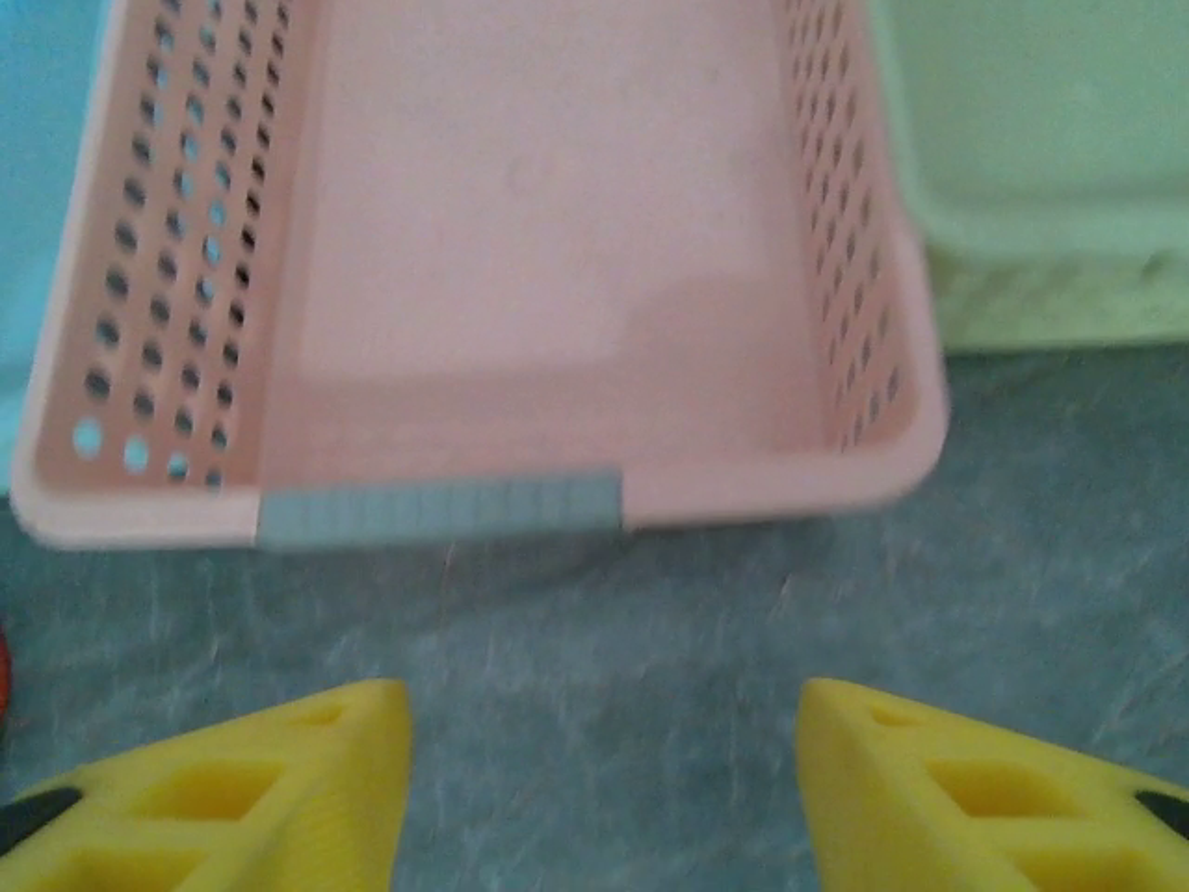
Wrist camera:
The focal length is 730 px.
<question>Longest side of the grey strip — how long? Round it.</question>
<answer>Approximately 3 in</answer>
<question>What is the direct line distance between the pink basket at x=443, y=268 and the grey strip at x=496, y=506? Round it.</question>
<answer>Approximately 6 in</answer>
